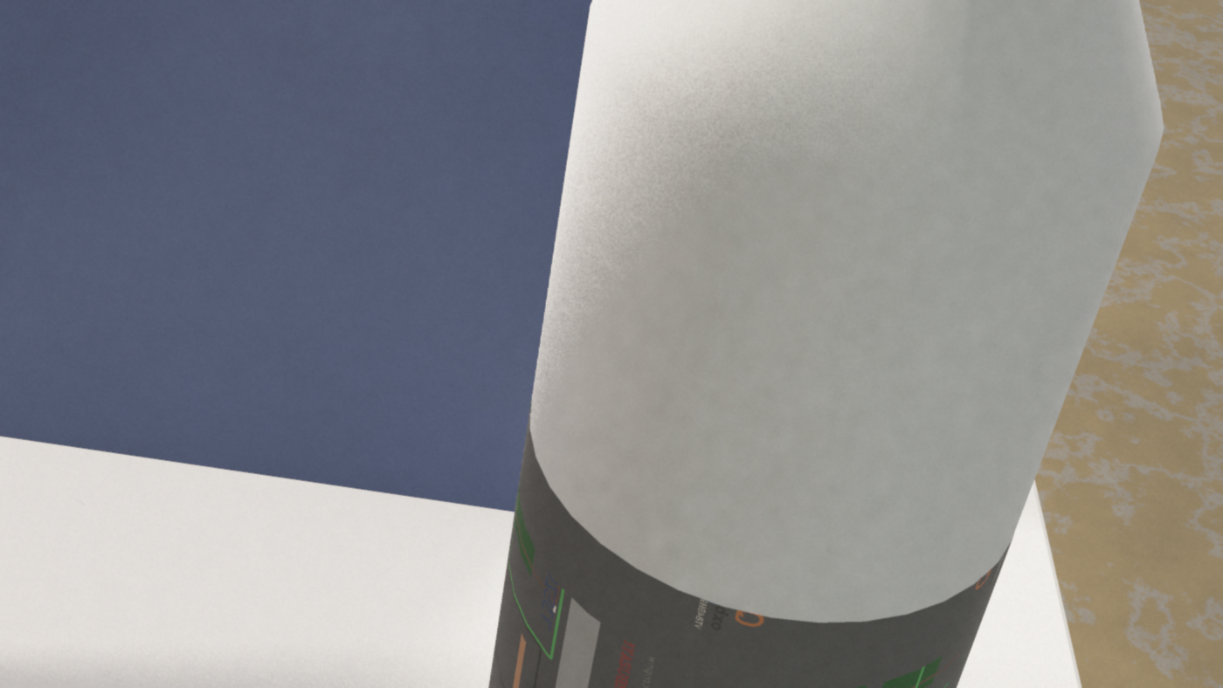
1. Tell me the distance between the camera and the spot at (60, 436).
519 millimeters
2. How much more depth does the spot at (1132, 259) have than the spot at (30, 142)?
1836 millimeters
3. Estimate the distance from the camera to the spot at (48, 317).
493 millimeters
4. From where this photo was taken, how far away is the spot at (23, 190)?
469 millimeters
5. Depth estimate for the spot at (844, 291), please.
248 millimeters
6. how far away is the spot at (1143, 209) from the camera in this shot
2401 millimeters
7. How far from the spot at (844, 291) is the spot at (30, 142)?
282 millimeters
